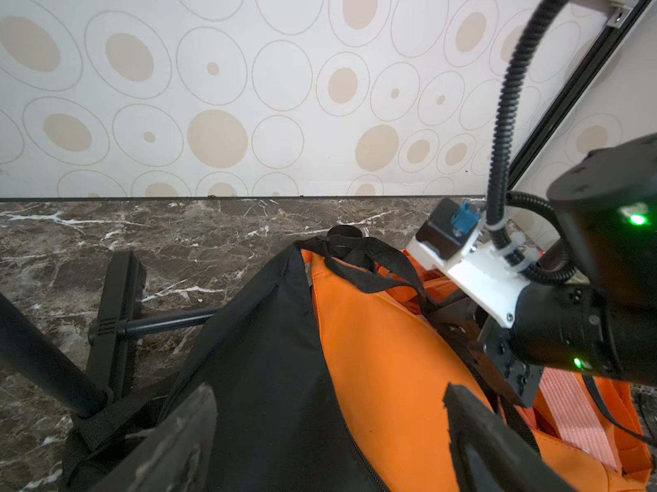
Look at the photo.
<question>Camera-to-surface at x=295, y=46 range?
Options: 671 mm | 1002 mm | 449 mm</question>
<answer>449 mm</answer>
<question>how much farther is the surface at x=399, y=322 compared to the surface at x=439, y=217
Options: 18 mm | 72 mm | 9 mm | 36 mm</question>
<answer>72 mm</answer>
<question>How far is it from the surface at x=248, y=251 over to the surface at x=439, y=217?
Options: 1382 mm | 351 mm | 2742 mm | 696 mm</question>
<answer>351 mm</answer>
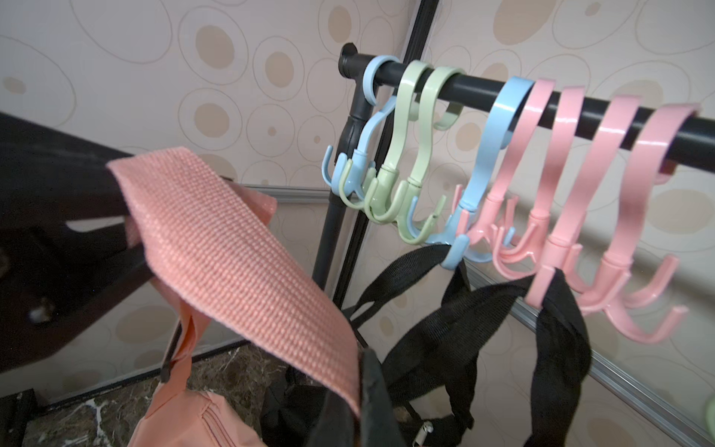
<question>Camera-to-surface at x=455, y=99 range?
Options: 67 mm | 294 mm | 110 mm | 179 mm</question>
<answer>179 mm</answer>
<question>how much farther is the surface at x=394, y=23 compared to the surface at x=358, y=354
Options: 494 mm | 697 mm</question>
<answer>494 mm</answer>
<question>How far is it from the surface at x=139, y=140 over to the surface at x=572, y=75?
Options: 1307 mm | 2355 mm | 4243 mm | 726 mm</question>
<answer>726 mm</answer>
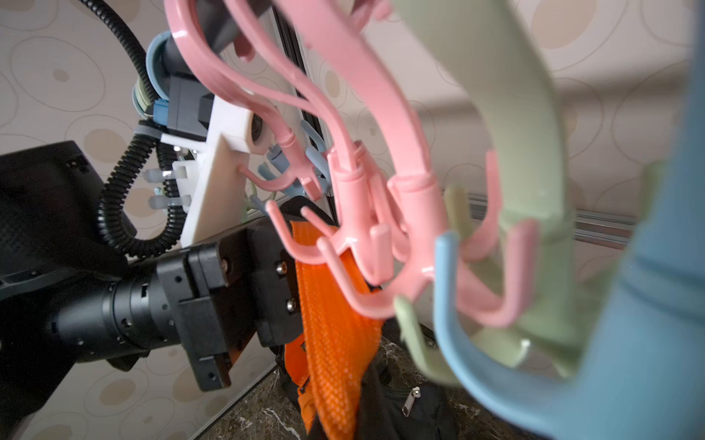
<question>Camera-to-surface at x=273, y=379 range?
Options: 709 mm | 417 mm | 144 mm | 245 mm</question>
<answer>709 mm</answer>
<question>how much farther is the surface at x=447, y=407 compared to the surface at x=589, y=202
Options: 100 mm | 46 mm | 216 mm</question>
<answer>216 mm</answer>
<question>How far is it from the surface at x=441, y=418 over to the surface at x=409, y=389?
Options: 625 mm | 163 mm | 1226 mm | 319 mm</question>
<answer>625 mm</answer>
